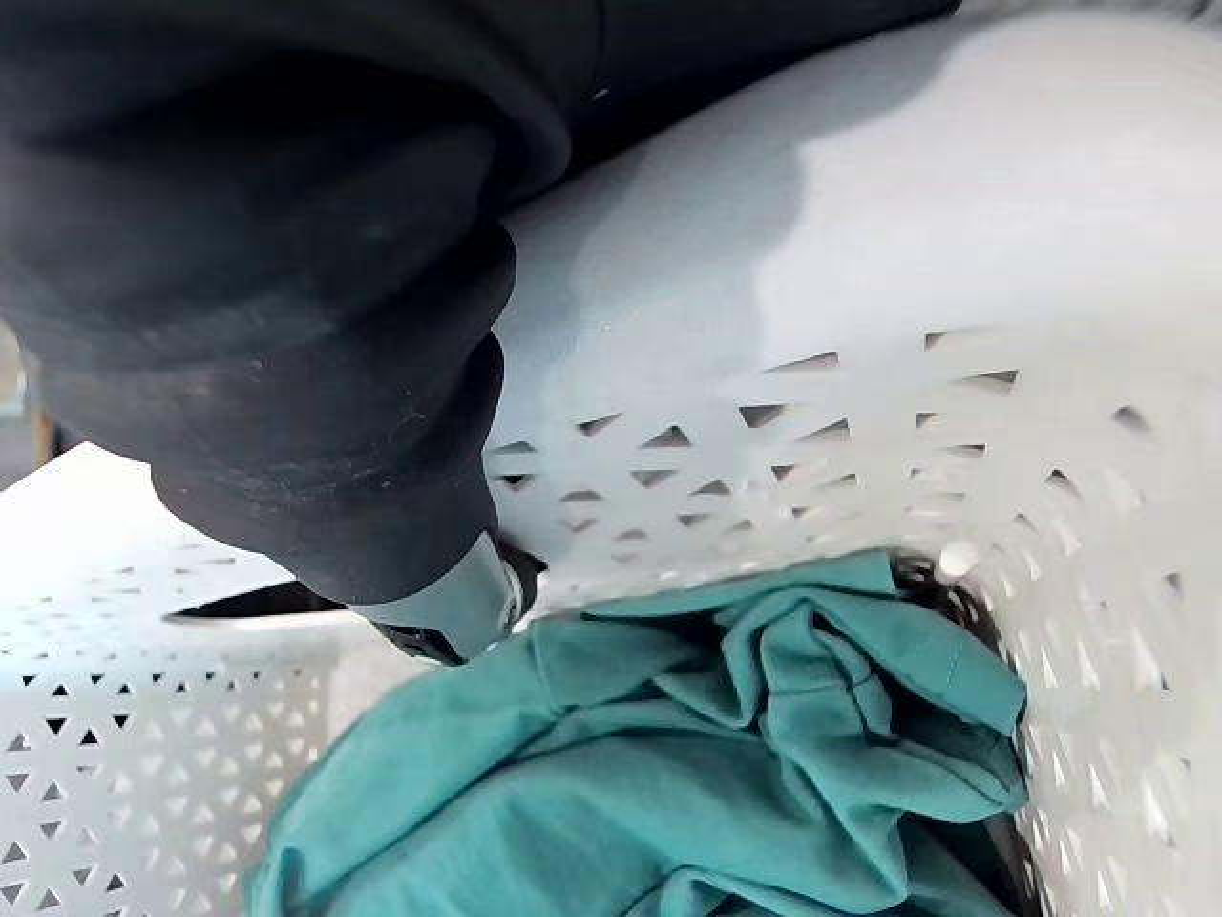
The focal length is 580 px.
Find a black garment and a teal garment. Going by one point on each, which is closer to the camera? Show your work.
Black garment: pixel (256, 256), depth: about 4.2 cm
Teal garment: pixel (736, 746), depth: about 16.3 cm
Comparison: 4.2 < 16.3
Answer: black garment
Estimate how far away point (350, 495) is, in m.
0.067
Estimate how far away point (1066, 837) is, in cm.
13.8
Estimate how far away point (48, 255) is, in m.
0.040
